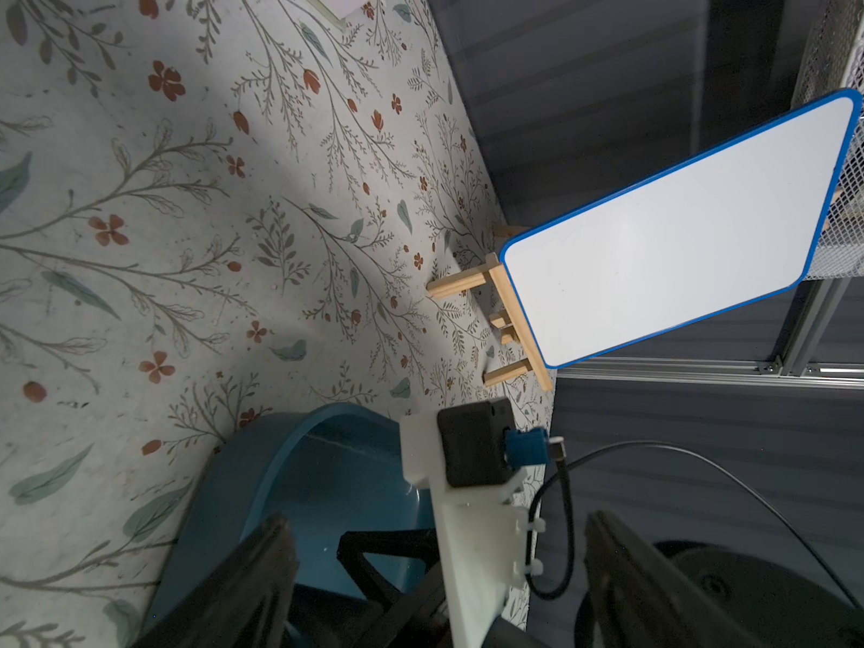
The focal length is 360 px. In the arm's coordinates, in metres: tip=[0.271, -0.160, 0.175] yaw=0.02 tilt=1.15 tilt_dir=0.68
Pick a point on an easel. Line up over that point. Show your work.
Easel: pixel (489, 273)
Where the gripper would land: (147, 459)
Gap right in the image ≈ 0.256 m
Gap up in the image ≈ 0.133 m
Image right, in the arm's axes = (cos(yaw), sin(yaw)) = (cos(0.02), sin(0.02)) = (1.000, 0.020)
Image up, in the arm's axes = (-sin(yaw), cos(yaw)) = (-0.020, 1.000)
Move = gap right * image right + gap up * image up = 0.256 * (1.000, 0.020) + 0.133 * (-0.020, 1.000) = (0.253, 0.138) m
New position = tip + move = (0.271, -0.160) + (0.253, 0.138) = (0.524, -0.022) m
Distance to move = sqrt(0.253^2 + 0.138^2) = 0.288 m
Lined up before moving (within 0.02 m)? 0.288 >= 0.02, so no
